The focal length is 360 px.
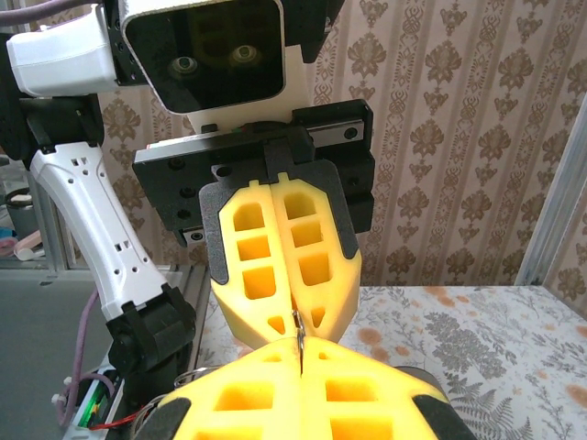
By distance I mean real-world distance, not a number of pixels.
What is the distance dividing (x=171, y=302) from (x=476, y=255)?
0.685m

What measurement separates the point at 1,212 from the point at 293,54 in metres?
0.983

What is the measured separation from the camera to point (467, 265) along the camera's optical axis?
819mm

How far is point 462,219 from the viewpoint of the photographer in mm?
769

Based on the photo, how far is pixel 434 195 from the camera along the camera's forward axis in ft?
2.426

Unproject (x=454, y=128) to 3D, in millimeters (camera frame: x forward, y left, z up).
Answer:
(685, -305, 175)

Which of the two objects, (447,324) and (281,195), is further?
(447,324)

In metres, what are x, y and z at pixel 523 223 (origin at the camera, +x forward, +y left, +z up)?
(0.788, -0.504, -0.008)

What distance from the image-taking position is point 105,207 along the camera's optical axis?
0.392 meters

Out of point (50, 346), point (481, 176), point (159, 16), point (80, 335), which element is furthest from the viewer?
point (481, 176)

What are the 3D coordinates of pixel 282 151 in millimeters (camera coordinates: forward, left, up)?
(140, 5, 27)

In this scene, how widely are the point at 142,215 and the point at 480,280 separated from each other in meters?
0.764

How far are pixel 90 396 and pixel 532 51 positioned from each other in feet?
2.915

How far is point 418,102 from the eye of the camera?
2.160ft

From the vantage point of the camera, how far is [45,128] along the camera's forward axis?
36.6 cm

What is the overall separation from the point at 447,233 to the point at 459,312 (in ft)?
0.604

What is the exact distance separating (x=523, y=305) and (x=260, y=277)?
0.751 meters

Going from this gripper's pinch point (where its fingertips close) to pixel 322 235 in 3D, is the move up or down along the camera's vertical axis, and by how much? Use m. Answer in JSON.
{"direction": "up", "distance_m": 0.030}

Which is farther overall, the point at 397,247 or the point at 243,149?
the point at 397,247

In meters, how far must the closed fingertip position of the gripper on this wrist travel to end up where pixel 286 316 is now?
0.020

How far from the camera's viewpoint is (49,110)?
1.183 ft

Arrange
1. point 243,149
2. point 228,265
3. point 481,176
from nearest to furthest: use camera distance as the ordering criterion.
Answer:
1. point 228,265
2. point 243,149
3. point 481,176

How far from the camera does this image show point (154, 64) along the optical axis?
0.103 meters

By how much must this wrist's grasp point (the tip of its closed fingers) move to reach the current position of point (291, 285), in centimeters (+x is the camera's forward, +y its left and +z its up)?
(2.5, 0.3, 1.4)

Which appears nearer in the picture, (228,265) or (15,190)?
(228,265)

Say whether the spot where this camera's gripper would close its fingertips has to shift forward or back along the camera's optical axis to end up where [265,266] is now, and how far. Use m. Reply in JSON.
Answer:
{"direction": "forward", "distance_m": 0.026}

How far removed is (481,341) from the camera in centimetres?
59.6
